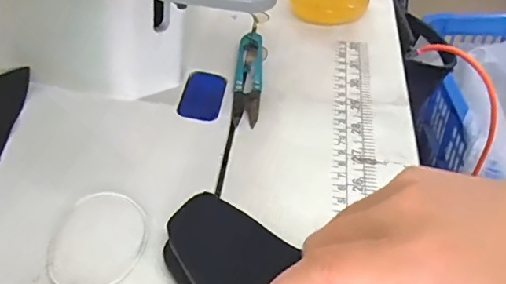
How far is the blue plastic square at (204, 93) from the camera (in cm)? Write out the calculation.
Edges: (208, 72), (196, 119)
True size: about 3.4 cm
Apparent size = sqrt((208 - 196)^2 + (119 - 72)^2) = 49 px
Focal length: about 500 px
Distance from the camera = focal length * true size / apparent size = 500 * 3.4 / 49 = 34.7 cm
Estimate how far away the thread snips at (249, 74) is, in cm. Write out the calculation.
Edges: (247, 33), (237, 126)
True size: about 6.8 cm
Apparent size = sqrt((247 - 237)^2 + (126 - 33)^2) = 94 px
Distance from the camera = focal length * true size / apparent size = 500 * 6.8 / 94 = 36.2 cm
